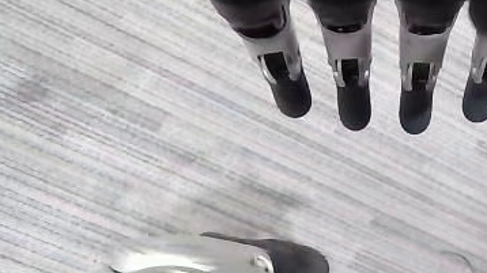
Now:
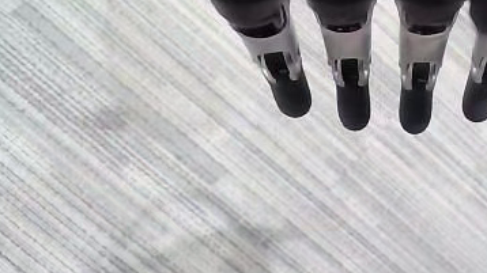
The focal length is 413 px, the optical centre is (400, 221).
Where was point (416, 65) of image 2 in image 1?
on the gripper
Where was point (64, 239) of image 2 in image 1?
[36, 219]
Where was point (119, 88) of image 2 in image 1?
[27, 55]
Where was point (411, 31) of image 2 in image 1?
on the gripper
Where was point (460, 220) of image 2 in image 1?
hidden
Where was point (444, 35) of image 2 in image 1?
on the gripper
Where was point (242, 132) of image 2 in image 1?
[168, 68]
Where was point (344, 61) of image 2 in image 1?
on the gripper
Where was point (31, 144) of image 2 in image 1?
out of view
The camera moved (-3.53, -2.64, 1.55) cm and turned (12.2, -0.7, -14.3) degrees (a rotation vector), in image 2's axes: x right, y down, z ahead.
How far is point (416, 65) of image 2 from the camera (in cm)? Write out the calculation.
In image 1: it moves with the camera, so can't triangulate
Estimated depth ≈ 15.2 cm
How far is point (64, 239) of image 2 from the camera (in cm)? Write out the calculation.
In image 1: (36, 219)
Lens distortion: small
Corrected for the turn = (36, 219) rotated by (-12.2, 0.7, 14.3) degrees = (46, 217)
Disparity in y = 217 − 239 = -22 px
Pixels from centre = 217 − 221 = -4 px
Depth = (focal length × move down − pixels from centre × move ahead) / disparity = (413 × (-2.64) − (-4) × 1.55) / (-22) = (-1090.32 − (-6.2)) / (-22) = -1084.12 / (-22) = 49.3 cm
